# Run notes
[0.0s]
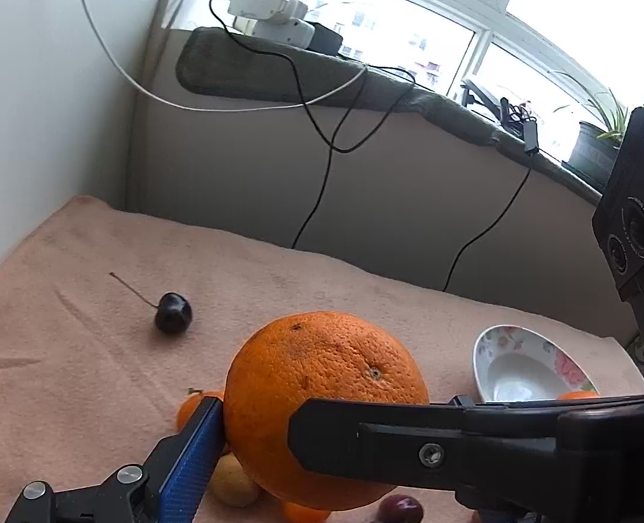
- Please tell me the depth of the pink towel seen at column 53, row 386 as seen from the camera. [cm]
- approximately 15.9 cm
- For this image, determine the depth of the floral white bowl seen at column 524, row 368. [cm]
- approximately 29.7 cm
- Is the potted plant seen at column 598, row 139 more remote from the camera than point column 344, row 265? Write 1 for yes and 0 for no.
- 1
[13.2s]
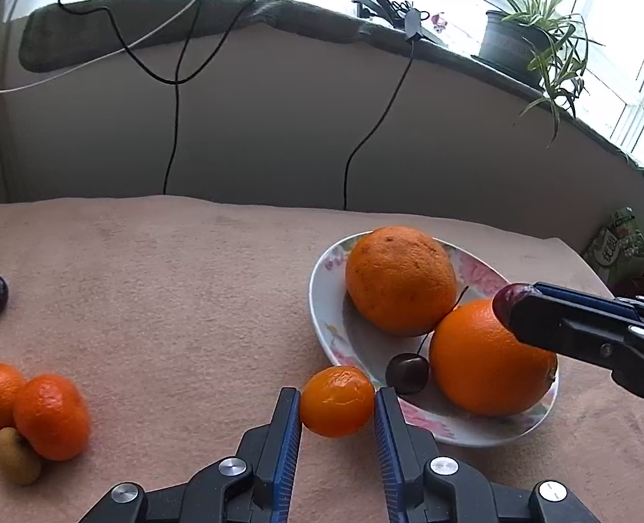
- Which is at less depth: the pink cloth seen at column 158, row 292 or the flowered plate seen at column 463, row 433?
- the flowered plate
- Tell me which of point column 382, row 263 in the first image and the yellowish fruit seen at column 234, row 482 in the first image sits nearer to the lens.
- the yellowish fruit seen at column 234, row 482 in the first image
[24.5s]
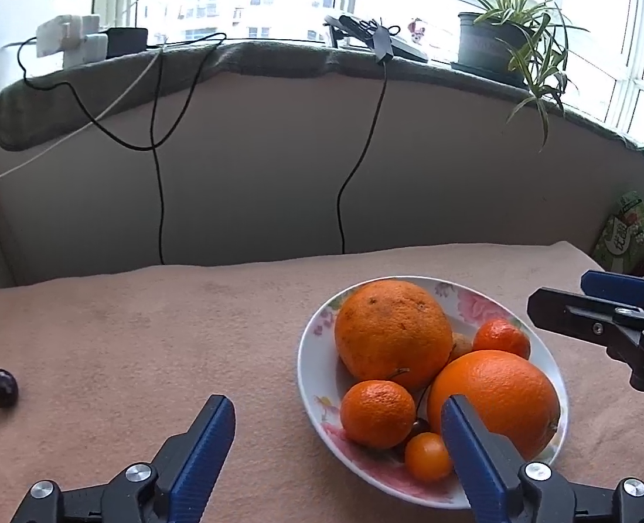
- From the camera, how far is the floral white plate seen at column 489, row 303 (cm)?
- approximately 25.9 cm
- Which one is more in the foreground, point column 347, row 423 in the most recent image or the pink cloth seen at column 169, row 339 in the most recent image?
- point column 347, row 423 in the most recent image
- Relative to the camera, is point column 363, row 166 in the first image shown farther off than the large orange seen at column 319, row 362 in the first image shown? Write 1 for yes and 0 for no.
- 1
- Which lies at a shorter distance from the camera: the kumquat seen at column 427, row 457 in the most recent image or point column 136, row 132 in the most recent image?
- the kumquat seen at column 427, row 457 in the most recent image
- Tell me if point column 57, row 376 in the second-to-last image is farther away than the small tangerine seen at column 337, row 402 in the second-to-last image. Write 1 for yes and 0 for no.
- 1
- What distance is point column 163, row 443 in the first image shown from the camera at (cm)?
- approximately 8.2 cm
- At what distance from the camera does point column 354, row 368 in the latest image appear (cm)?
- approximately 19.3 cm
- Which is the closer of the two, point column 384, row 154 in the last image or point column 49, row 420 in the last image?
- point column 49, row 420 in the last image
